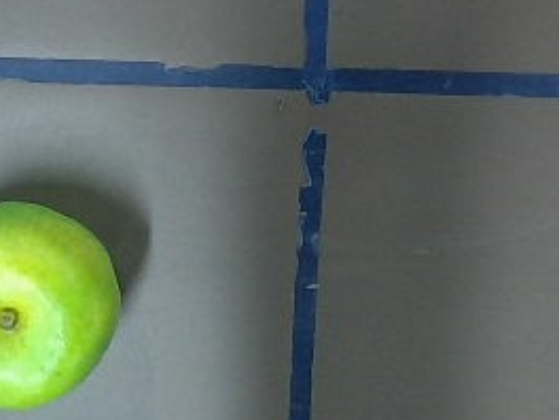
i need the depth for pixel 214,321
43.5 centimeters
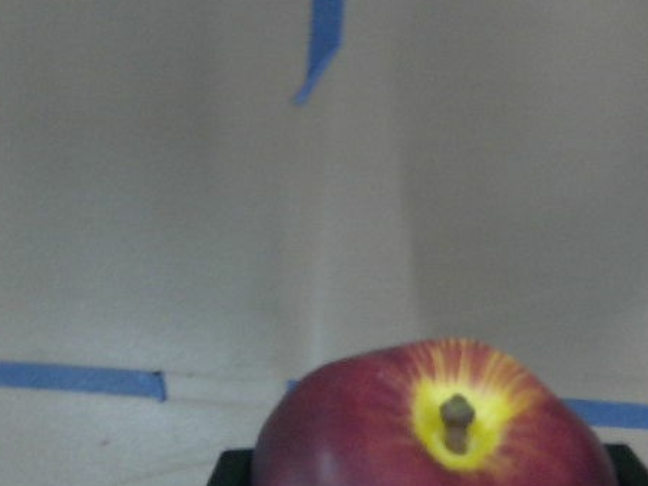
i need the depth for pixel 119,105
21.3 centimeters
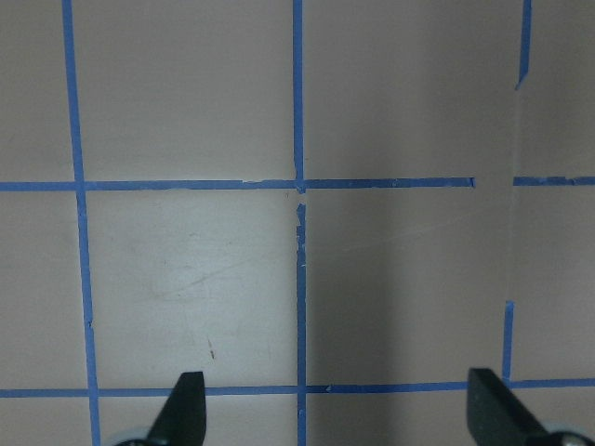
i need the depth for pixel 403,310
49.2 centimeters
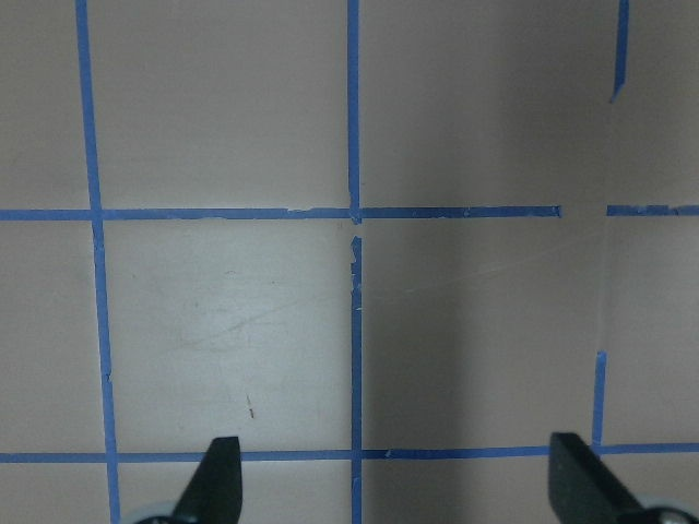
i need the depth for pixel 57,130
45.5 centimeters
